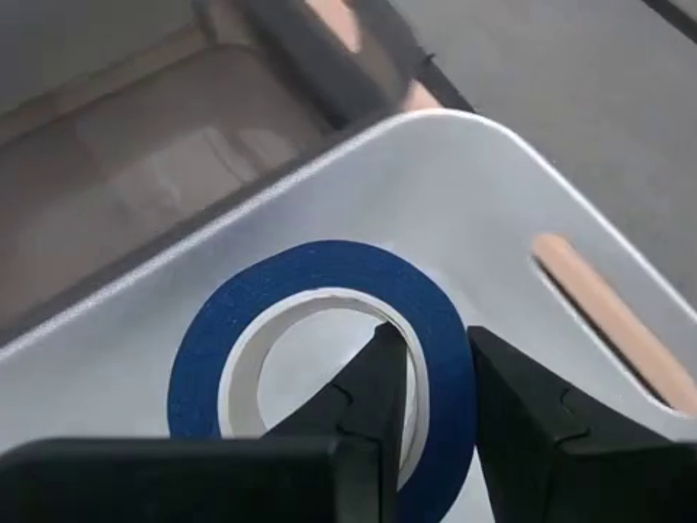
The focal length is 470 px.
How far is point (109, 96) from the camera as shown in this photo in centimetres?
22.0

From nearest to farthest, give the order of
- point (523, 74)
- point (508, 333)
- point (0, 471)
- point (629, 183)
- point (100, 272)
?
point (0, 471) < point (508, 333) < point (100, 272) < point (629, 183) < point (523, 74)

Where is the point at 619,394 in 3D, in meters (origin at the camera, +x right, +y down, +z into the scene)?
(0.078, 0.038, 0.129)

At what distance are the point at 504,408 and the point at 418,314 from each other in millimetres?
28

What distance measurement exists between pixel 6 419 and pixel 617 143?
1.34 m

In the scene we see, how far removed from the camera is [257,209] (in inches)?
4.29

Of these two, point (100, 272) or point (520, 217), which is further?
point (100, 272)

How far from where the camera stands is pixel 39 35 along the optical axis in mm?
189

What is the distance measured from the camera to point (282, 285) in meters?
0.10

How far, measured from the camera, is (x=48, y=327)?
0.326ft

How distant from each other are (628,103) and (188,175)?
1.35 metres

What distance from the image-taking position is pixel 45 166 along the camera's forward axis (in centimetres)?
21.2

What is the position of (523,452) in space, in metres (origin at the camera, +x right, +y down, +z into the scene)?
(0.026, 0.028, 0.067)

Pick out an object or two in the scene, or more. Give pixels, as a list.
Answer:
- blue tape roll (321,361)

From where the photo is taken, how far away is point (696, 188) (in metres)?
1.09

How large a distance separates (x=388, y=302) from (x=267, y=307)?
0.03 metres

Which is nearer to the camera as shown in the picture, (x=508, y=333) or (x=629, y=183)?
(x=508, y=333)

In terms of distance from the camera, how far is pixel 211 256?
112 millimetres
